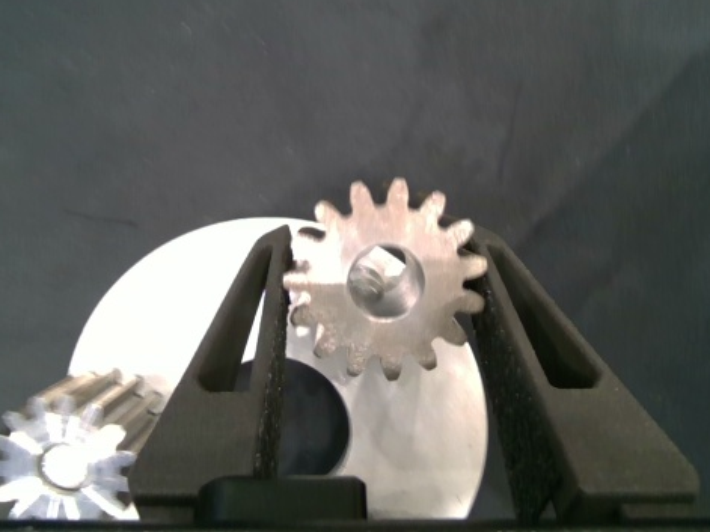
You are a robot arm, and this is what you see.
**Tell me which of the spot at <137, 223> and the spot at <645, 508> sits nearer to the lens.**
The spot at <645, 508>

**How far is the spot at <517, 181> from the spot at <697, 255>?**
63 mm

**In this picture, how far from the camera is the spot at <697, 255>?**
162 mm

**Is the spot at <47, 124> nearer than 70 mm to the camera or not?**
No

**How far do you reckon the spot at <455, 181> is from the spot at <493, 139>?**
18 mm

